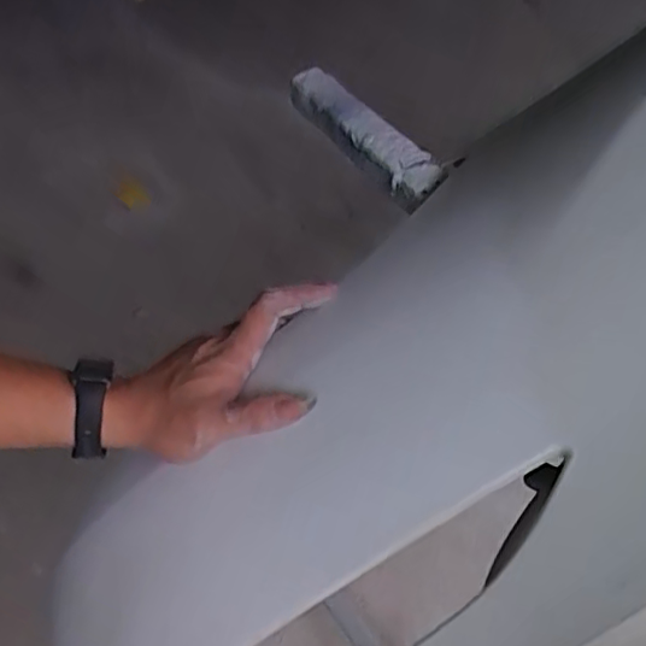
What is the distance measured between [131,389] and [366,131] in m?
0.250

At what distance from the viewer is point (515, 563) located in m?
0.349

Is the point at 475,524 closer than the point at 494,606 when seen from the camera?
No

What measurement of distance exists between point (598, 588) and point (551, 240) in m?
0.213

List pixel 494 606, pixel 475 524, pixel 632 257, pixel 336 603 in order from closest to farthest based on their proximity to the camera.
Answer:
pixel 494 606 → pixel 632 257 → pixel 475 524 → pixel 336 603

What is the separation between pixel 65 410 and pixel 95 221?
4.225 ft

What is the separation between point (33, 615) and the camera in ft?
4.273

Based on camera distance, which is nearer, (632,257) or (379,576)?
(632,257)

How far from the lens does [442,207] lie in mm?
504

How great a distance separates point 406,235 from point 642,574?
0.278 metres

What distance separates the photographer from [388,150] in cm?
53.1

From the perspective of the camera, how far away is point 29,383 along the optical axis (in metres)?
0.425

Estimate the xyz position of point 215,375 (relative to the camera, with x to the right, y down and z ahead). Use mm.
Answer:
(-65, 32, 437)

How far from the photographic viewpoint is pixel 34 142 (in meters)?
1.751

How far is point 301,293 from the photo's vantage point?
1.454 feet

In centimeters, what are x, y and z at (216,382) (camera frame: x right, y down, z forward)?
(-6.4, 3.6, 43.6)

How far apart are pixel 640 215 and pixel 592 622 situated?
0.206 metres

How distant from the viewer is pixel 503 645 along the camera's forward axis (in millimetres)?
327

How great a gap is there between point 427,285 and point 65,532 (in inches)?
42.58

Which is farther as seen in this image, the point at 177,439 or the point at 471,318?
the point at 471,318

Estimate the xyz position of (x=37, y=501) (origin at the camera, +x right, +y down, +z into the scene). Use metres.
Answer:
(-0.539, 0.339, 1.354)

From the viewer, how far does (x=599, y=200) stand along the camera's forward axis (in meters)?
0.394

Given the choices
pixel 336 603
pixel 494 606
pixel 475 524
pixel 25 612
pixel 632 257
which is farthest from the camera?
pixel 25 612
